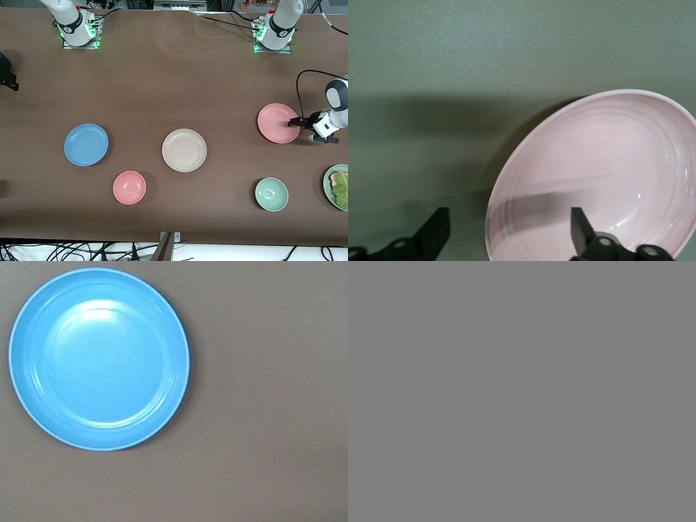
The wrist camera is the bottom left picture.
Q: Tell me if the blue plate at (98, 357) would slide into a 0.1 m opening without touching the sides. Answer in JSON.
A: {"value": false}
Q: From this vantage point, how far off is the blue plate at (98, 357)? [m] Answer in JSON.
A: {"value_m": 0.556}
